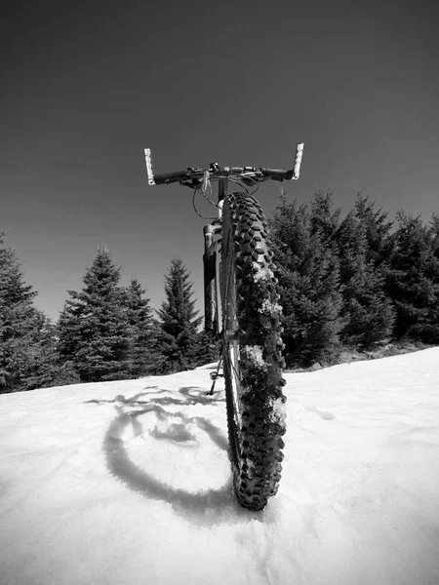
<question>What is the true length of the handlebar, not its size in pixels? [meters] Round it. Tell me briefly.</question>
<answer>Estimated 0.66 meters.</answer>
<question>How far away from the viewer does the handlebar sit? [meters] Round it. Tell me briefly.</question>
<answer>Depth: 1.14 meters.</answer>
